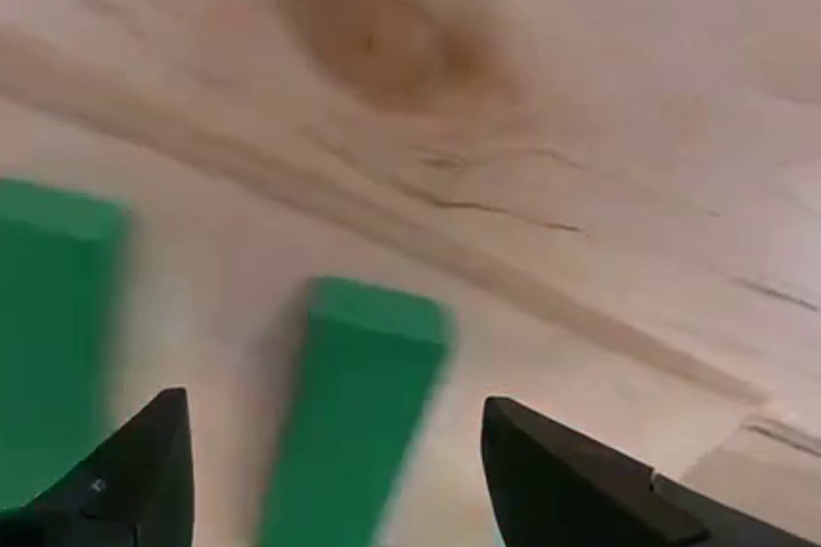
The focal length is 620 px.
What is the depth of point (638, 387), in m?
0.12
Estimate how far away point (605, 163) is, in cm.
10.0
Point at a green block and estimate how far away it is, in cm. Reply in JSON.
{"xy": [376, 345], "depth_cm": 11.0}
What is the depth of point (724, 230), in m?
0.10
